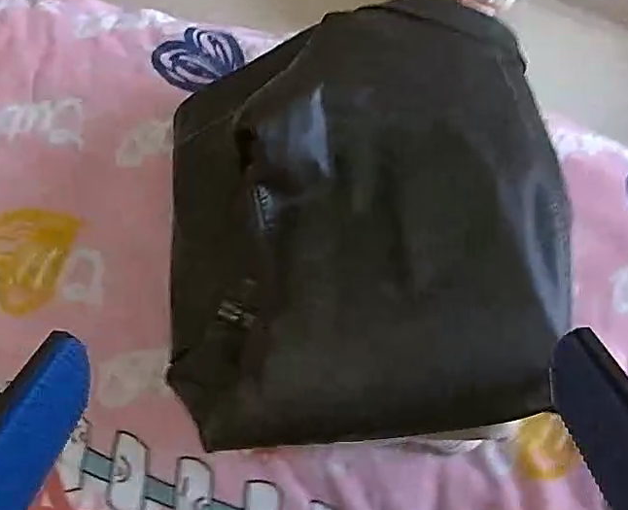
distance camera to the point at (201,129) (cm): 53.8
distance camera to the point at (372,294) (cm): 39.9
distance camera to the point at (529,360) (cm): 37.4
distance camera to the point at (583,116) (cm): 124.0
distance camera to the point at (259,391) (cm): 37.4
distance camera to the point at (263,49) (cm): 66.2
